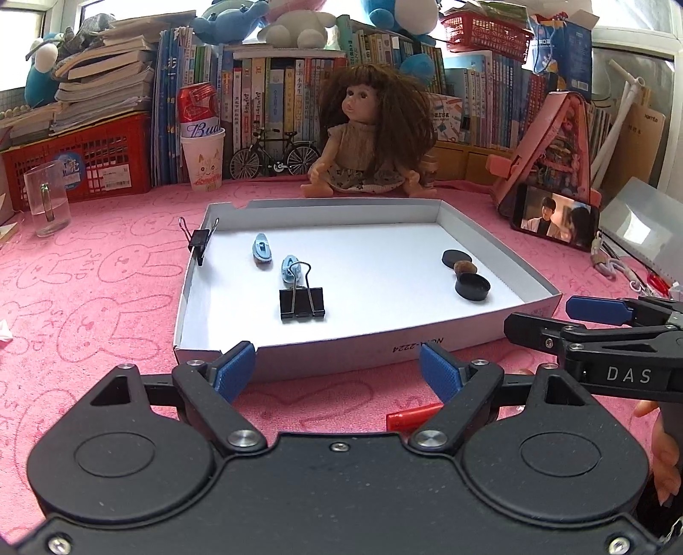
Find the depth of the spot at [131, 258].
Approximately 29 cm.
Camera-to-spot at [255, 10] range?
Approximately 43 cm.
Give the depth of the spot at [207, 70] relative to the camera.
Approximately 45 cm.
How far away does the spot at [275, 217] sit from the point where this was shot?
Approximately 36 cm.
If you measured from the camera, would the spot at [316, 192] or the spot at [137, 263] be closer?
The spot at [137, 263].
